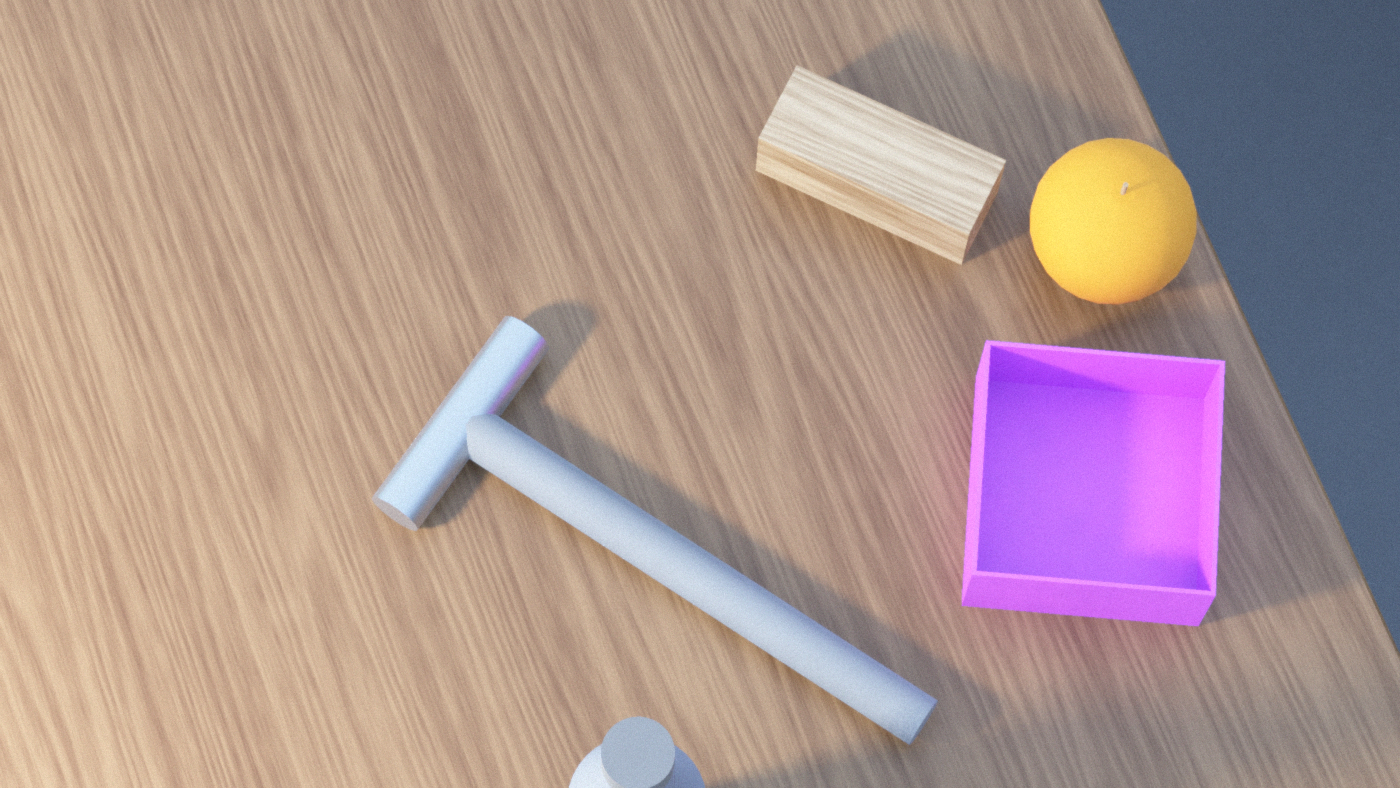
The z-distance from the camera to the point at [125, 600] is 1.73 m.
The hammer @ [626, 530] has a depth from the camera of 1.72 m.
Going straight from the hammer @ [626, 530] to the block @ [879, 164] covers 0.22 m.
